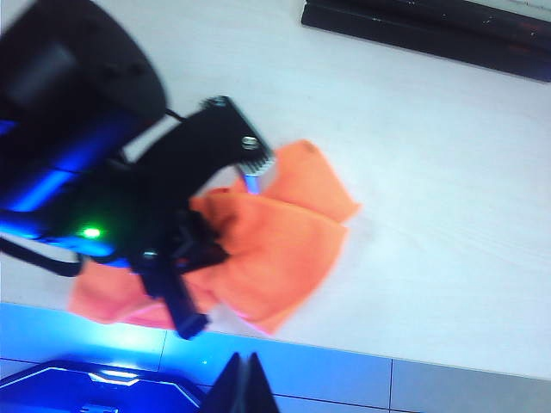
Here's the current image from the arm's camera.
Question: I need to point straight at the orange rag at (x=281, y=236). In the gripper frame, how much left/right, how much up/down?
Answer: 0.006m right, then 0.109m down

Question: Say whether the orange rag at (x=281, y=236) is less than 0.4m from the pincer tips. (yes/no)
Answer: yes

